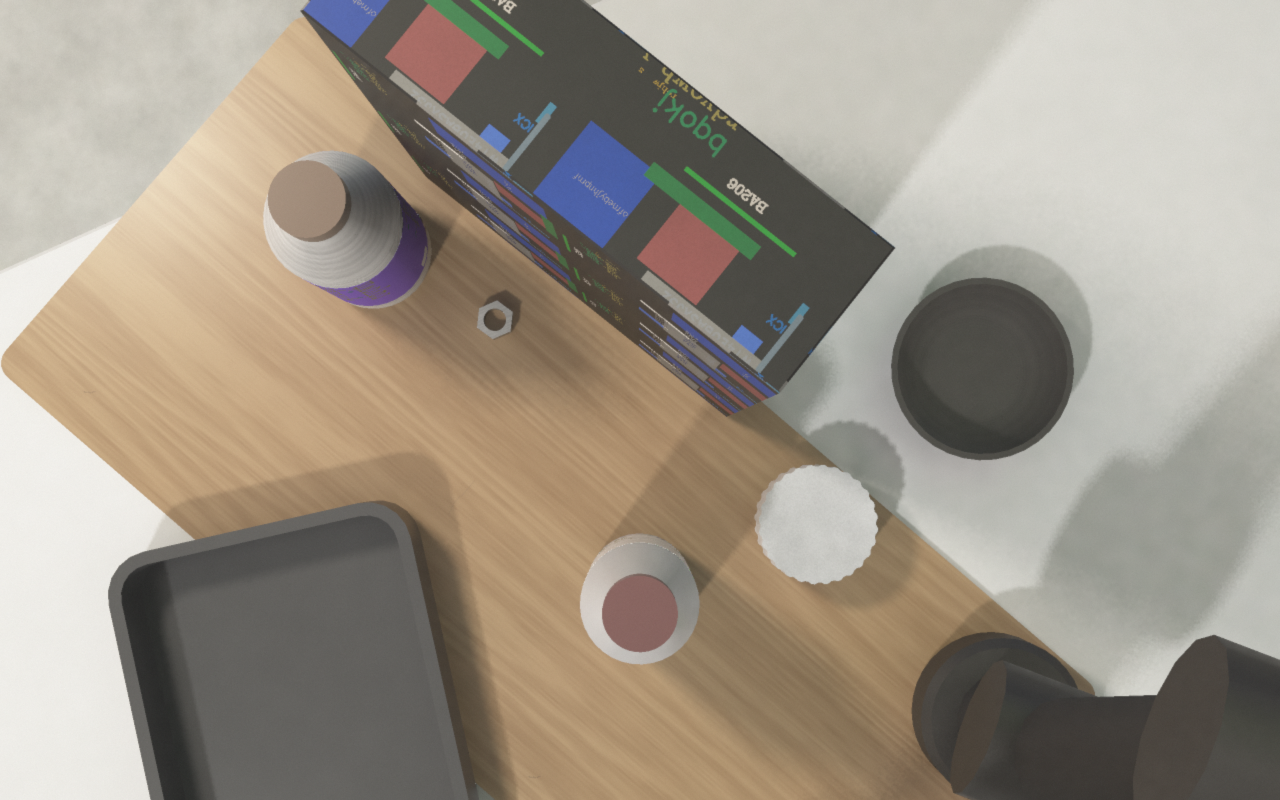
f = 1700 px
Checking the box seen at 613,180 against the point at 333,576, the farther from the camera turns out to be the point at 333,576.
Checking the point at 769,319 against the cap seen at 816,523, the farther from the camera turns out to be the cap seen at 816,523.
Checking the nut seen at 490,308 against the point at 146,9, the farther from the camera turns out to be the point at 146,9.
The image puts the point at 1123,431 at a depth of 82 cm.
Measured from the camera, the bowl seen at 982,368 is 81 cm away.
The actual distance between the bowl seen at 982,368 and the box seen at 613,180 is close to 35 cm.
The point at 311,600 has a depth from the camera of 81 cm.
